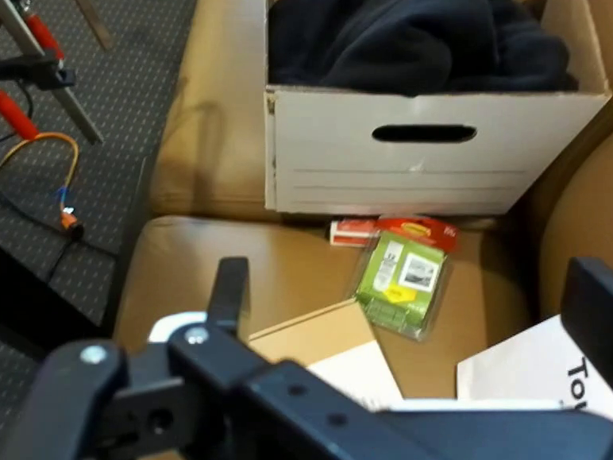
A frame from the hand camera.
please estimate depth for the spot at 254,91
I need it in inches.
33.7 inches
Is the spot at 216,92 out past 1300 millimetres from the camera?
No
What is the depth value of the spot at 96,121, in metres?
1.448 metres
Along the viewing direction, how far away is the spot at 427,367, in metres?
0.635 metres
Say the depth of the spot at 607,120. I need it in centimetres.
54.2 centimetres
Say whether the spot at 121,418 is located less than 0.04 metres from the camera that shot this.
No
